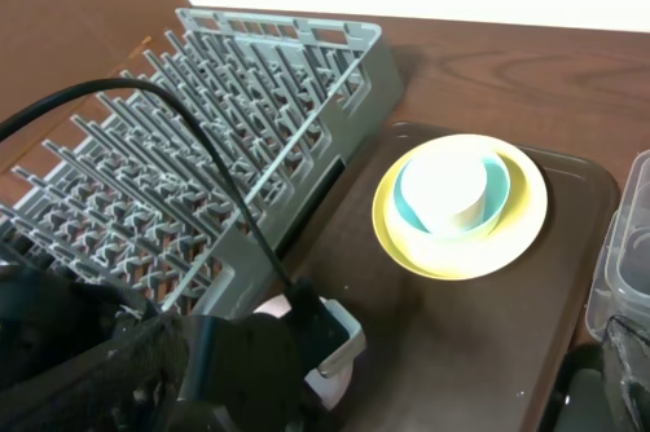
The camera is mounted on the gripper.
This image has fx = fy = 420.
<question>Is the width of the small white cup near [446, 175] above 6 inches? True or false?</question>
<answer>False</answer>
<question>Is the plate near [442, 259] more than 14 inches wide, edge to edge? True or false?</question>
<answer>False</answer>
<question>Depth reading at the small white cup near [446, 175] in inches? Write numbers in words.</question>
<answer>Fifteen inches</answer>
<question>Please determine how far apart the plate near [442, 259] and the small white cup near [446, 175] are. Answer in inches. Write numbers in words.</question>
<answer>Four inches</answer>
